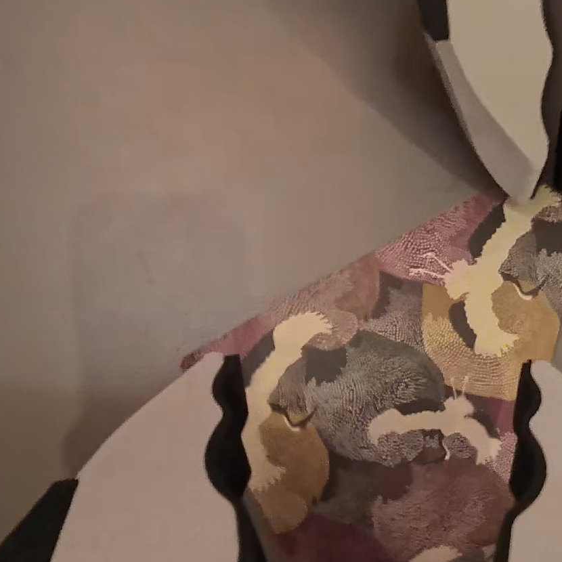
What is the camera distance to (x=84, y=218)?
0.189m

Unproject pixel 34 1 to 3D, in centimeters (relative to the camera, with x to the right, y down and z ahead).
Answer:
(-7.1, -8.0, 20.8)

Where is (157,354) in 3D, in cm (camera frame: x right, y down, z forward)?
(-3.6, 2.4, 17.4)

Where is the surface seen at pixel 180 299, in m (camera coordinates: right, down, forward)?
(-0.029, 0.008, 0.177)

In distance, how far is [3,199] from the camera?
19.4 centimetres

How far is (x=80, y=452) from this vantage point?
17.0cm

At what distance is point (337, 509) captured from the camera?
0.153 m

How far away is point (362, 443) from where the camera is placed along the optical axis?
156 millimetres

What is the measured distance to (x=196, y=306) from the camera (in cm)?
17.6

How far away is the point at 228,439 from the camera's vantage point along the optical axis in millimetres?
99

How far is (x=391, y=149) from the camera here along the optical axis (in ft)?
0.584

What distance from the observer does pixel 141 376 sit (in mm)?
173
